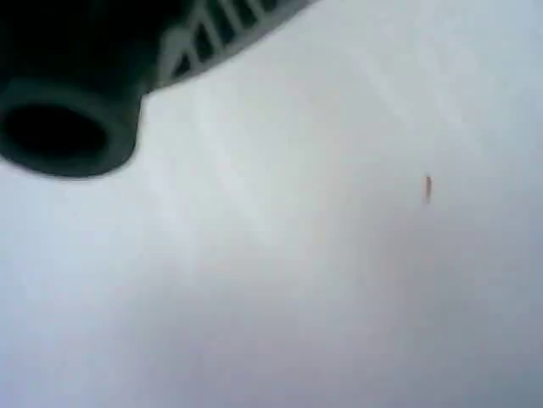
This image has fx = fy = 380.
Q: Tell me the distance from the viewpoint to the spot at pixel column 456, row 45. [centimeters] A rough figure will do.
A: 16 cm
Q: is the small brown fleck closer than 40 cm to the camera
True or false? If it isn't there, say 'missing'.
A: true
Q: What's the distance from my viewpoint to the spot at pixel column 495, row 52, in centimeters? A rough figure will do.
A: 16 cm
